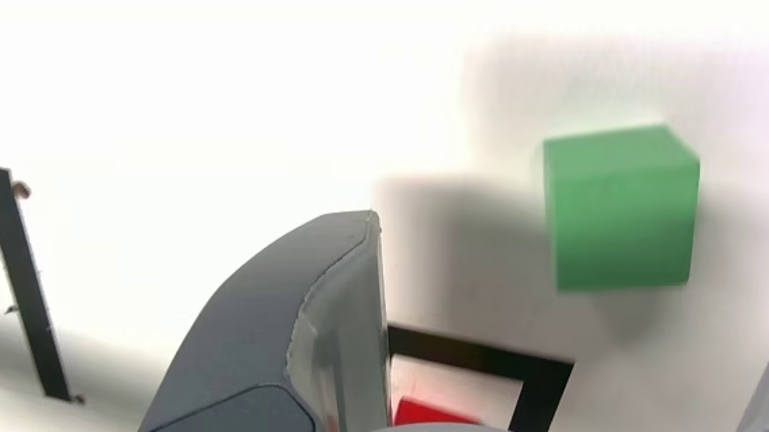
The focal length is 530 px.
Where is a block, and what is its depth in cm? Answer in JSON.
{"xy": [622, 188], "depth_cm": 15.6}
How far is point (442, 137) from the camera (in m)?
0.196
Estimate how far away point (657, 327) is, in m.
0.215
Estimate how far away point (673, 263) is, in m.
0.163
